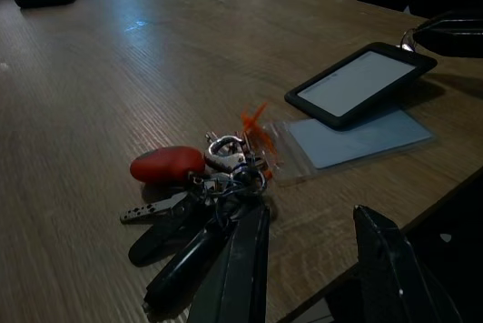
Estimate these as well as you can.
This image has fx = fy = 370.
Prompt: How far apart, point to point, are the red oval fob at (x=166, y=165) and the silver key at (x=153, y=208)?
Options: 2.6cm | 5.6cm
Response: 2.6cm

